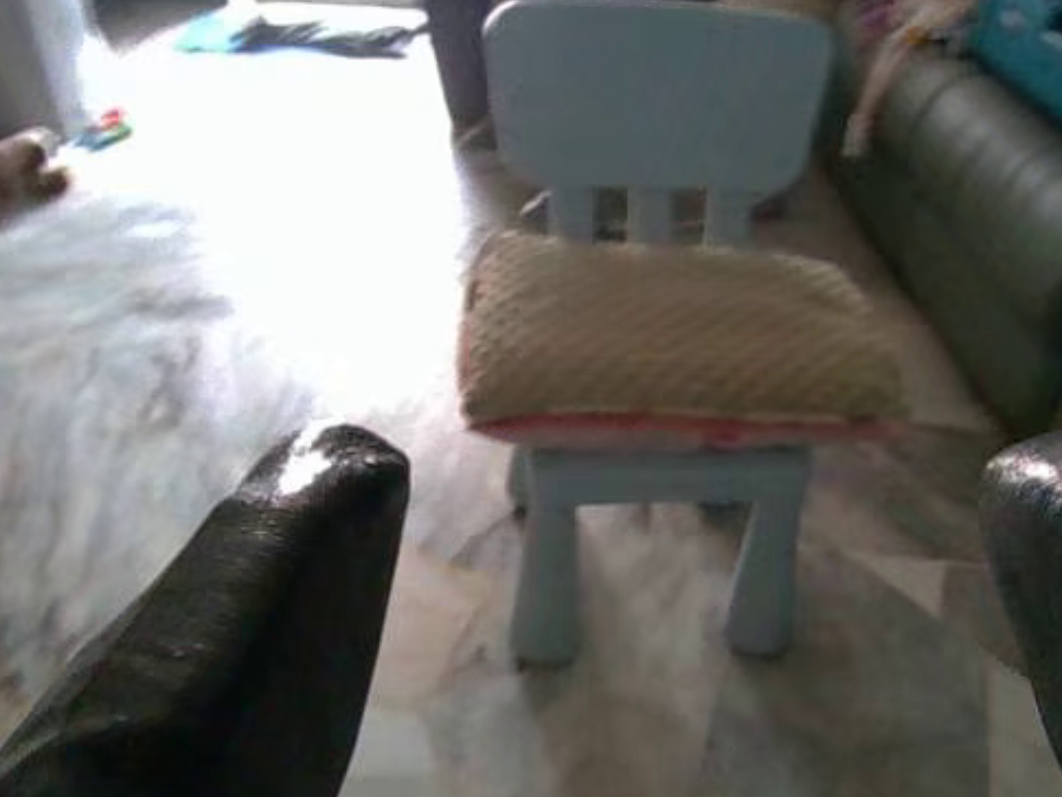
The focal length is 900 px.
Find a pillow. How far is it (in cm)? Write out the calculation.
Position in the image: (595, 343)
Opposite edges: (461, 334), (894, 365)
Span in pixels = sqrt((894 - 461)**2 + (365 - 334)**2) = 434 px
Actual span ~ 43.1 cm
Depth = focal length * actual span / span in pixels = 900 * 43.1 / 434 = 89.4 cm
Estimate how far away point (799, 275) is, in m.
0.994
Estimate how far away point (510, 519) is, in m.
1.241
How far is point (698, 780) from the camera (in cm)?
97.1
